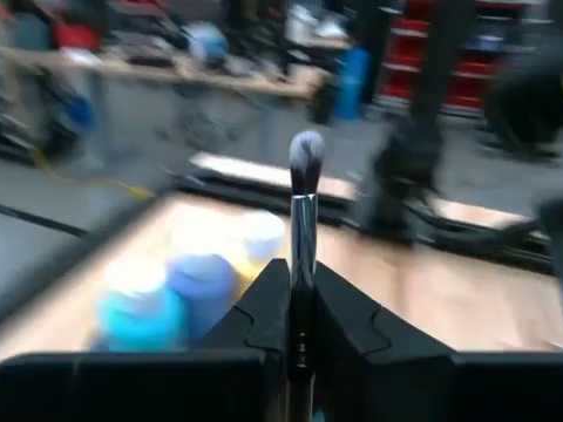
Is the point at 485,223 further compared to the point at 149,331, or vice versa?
the point at 485,223

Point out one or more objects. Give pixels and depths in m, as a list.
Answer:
- paint bottles (181, 288): 0.257 m

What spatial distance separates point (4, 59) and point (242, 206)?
2302 mm

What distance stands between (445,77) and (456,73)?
15mm

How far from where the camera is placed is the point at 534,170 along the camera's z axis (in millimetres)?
3326

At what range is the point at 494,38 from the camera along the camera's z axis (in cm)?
360.7

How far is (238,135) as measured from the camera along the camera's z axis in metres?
3.255

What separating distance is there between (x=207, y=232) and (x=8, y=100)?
2.518 meters

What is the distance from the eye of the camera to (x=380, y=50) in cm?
386.7

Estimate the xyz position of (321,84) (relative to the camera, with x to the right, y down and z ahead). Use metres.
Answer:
(0.208, -0.655, 1.992)

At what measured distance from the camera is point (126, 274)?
22.6 centimetres

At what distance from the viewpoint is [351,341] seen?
0.206 feet

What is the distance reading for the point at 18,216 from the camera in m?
2.048

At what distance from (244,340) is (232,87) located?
1930mm

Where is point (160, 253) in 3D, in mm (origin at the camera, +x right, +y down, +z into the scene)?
(-167, 59, 514)

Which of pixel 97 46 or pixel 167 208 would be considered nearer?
pixel 167 208

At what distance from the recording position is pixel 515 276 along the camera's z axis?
54.1cm

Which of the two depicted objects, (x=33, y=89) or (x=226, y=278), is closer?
(x=226, y=278)
